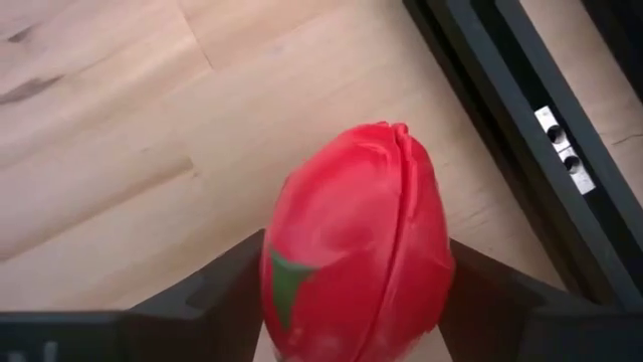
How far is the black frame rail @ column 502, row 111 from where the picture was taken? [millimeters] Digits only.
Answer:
102
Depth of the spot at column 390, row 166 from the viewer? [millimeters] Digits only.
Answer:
76
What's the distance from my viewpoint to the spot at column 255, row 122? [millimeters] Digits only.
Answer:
116
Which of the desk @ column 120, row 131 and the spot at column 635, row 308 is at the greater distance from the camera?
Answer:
desk @ column 120, row 131
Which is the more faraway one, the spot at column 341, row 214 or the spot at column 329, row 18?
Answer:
spot at column 329, row 18
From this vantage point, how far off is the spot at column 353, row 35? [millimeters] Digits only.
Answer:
117
